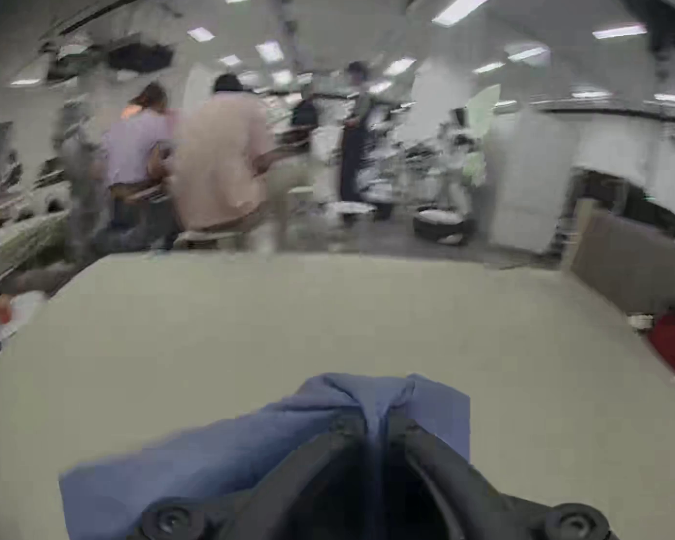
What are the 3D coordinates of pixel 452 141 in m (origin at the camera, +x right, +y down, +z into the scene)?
(1.149, -1.367, 2.523)

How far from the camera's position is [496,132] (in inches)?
107.93

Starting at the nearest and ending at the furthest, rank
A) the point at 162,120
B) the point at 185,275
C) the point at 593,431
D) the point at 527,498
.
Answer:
1. the point at 527,498
2. the point at 593,431
3. the point at 185,275
4. the point at 162,120

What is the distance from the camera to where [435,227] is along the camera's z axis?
2.78 metres

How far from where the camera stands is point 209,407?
34.2cm

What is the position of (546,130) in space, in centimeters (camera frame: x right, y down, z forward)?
(229.6, -168.4, 230.5)

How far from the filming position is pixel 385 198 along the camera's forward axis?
3688 mm

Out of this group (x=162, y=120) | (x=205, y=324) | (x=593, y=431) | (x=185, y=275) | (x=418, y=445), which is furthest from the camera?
(x=162, y=120)

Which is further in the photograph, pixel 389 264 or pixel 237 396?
pixel 389 264

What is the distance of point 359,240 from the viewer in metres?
3.00

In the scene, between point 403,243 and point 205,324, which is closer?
point 205,324

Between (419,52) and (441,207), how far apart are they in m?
4.29

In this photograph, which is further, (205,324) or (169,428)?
(205,324)

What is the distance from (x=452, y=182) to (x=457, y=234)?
58.2 centimetres

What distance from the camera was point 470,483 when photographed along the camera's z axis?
2.10 inches

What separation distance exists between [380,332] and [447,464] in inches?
19.61

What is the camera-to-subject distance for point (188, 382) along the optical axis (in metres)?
0.38

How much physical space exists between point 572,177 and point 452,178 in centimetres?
265.3

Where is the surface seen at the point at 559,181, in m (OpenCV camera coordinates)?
(2.603, -1.154, 2.502)

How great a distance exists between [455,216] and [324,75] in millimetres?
5660

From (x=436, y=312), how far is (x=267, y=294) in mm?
419

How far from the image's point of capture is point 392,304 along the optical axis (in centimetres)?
66.8

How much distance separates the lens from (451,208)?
9.591 ft
